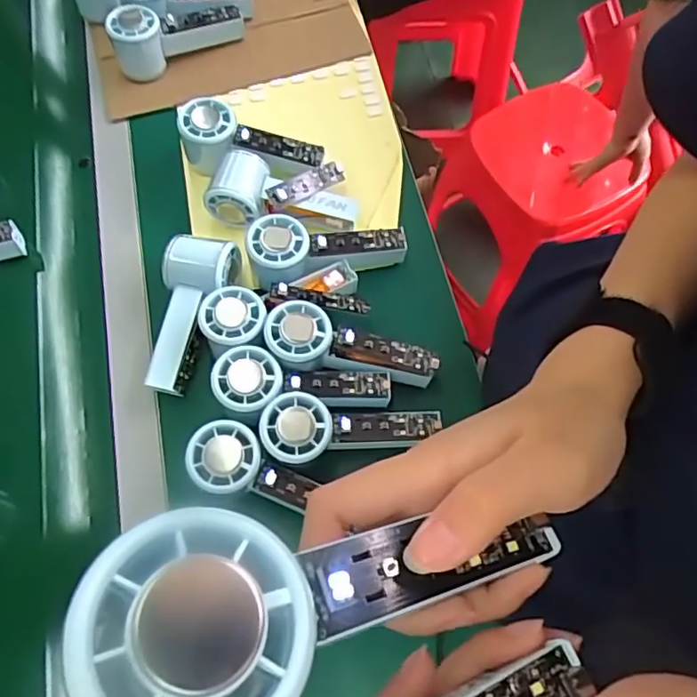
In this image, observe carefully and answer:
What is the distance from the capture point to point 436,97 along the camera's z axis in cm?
150.3

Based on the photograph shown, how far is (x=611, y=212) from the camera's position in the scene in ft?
3.294

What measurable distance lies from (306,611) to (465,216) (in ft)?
4.290

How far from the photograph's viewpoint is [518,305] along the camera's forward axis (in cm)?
49.6

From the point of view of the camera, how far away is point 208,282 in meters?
0.543

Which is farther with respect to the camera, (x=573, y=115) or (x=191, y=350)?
(x=573, y=115)

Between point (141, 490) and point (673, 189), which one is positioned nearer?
point (673, 189)

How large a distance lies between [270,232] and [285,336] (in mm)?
105

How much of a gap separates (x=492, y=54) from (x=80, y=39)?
79.2 centimetres

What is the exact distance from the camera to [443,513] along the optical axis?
0.589 feet

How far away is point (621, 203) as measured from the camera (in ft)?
3.272

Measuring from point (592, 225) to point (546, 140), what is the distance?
16.8 cm

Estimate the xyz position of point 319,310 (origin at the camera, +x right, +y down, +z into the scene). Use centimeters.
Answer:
(-2.5, -3.3, 51.8)

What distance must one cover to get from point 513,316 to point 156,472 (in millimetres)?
339

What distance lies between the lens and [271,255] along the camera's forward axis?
0.536 metres

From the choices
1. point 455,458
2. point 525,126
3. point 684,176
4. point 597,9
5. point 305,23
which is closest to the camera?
point 455,458

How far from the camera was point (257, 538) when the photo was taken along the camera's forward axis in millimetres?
158

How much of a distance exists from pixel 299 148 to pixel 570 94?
700mm

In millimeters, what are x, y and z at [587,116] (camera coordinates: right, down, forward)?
(424, -413, 1048)

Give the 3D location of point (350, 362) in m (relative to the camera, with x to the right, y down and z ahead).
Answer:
(0.002, 0.012, 0.523)

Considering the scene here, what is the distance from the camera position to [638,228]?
0.326 metres

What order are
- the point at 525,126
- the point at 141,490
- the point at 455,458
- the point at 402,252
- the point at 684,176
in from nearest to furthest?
the point at 455,458, the point at 684,176, the point at 141,490, the point at 402,252, the point at 525,126

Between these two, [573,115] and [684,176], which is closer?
[684,176]
